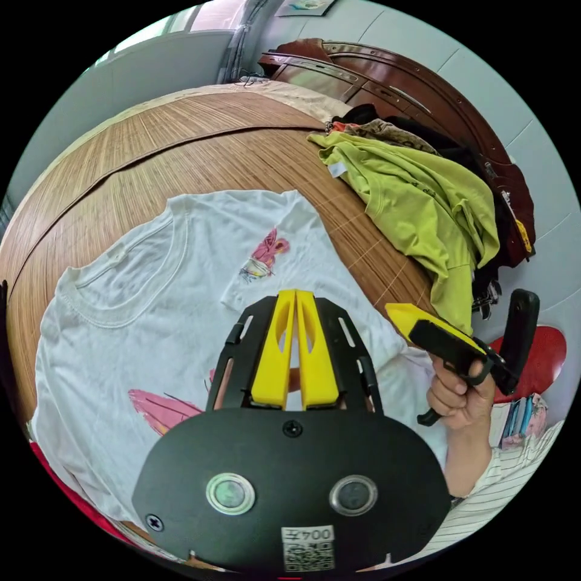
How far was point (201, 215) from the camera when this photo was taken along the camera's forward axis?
0.23 metres

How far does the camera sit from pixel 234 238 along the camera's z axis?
23.0cm

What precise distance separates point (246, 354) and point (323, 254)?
0.21 m

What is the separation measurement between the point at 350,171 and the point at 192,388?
0.50 m

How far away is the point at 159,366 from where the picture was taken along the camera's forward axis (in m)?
0.15

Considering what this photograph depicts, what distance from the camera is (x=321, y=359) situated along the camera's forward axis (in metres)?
0.07

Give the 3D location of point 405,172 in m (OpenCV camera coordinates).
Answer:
(0.288, -0.311, 0.307)

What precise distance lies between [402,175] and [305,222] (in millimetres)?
320

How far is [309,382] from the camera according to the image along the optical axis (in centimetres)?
6.7

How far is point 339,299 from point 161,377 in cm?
25.1

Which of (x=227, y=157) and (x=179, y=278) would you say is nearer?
(x=179, y=278)

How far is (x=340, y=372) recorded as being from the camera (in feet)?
0.23

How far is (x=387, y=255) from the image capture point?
0.33 m

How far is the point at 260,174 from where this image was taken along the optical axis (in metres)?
0.30

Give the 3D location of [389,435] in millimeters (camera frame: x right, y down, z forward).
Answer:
(33, 48, 41)

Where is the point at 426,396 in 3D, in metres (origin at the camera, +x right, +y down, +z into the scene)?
(0.259, 0.193, 0.231)

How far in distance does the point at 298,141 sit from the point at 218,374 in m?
0.61

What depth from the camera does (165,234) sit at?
195 millimetres

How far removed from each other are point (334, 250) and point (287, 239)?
0.244 feet

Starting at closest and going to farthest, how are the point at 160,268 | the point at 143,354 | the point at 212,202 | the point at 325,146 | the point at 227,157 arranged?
the point at 143,354 < the point at 160,268 < the point at 212,202 < the point at 227,157 < the point at 325,146

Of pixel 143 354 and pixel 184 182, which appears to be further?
pixel 184 182

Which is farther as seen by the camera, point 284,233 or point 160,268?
point 284,233

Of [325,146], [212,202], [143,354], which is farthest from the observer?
[325,146]
